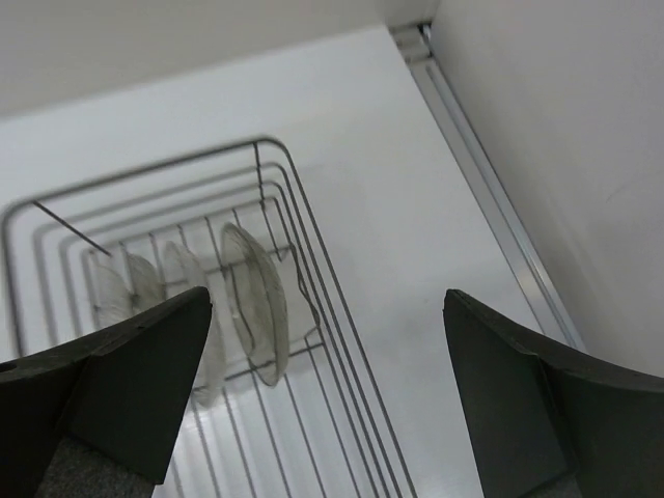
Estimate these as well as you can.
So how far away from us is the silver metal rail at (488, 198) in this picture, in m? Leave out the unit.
0.52
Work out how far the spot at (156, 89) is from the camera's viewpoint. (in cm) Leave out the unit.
50
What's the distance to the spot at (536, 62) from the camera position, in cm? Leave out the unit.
44
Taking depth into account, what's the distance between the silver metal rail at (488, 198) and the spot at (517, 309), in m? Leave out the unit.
0.14
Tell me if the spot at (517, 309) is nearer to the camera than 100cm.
Yes.
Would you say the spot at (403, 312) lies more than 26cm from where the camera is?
Yes.
